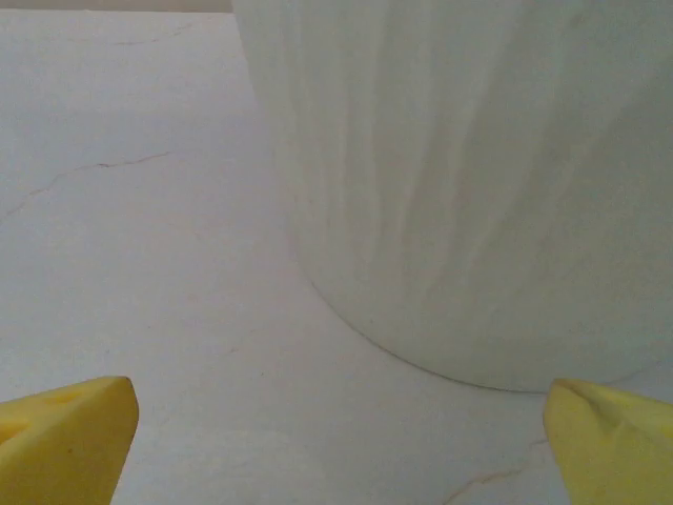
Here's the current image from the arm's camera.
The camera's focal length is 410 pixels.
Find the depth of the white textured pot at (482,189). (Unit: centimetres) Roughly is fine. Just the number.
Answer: 8
